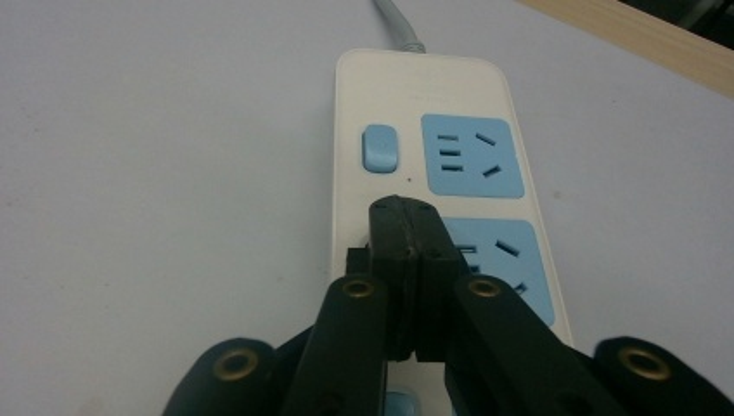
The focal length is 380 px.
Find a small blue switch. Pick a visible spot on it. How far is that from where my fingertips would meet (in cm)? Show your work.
Where the fingertips would meet: pixel (396, 229), depth ≈ 11.2 cm
Small blue switch: pixel (381, 134), depth ≈ 13.0 cm
Ahead = object depth − fingertip depth = 13.0 − 11.2 = 1.8 cm
Right of the fingertips ≈ -0.4 cm
Down from the fingertips ≈ -3.2 cm
Distance = √(ahead² + right² + down²) = √(1.8² + (-0.4)² + (-3.2)²) = 3.7 cm
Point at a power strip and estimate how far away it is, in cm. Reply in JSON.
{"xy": [430, 148], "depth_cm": 13.2}
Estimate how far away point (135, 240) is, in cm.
13.4
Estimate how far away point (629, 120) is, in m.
0.196
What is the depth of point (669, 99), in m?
0.208
